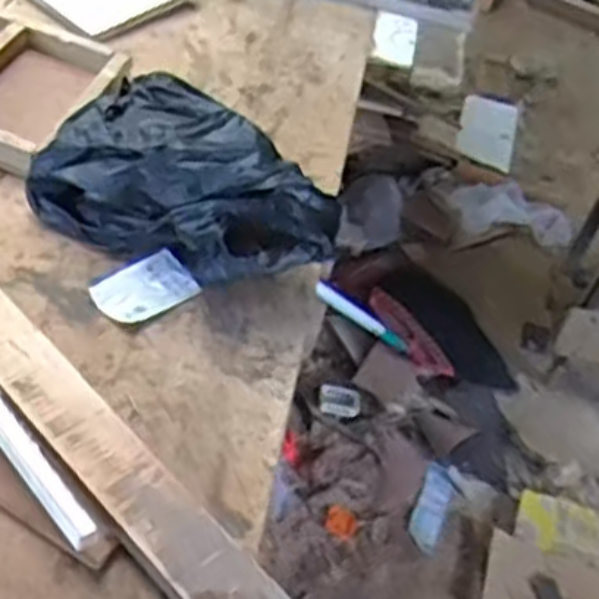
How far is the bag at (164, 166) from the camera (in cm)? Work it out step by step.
Opposite edges: (59, 126), (329, 260)
Real size ≈ 28.5 cm
Size in pixels = √((329 - 59)² + (260 - 126)²) = 301 px
Focal length ≈ 990 px
Depth = focal length × real size / size in pixels = 990 × 28.5 / 301 = 93.7 cm
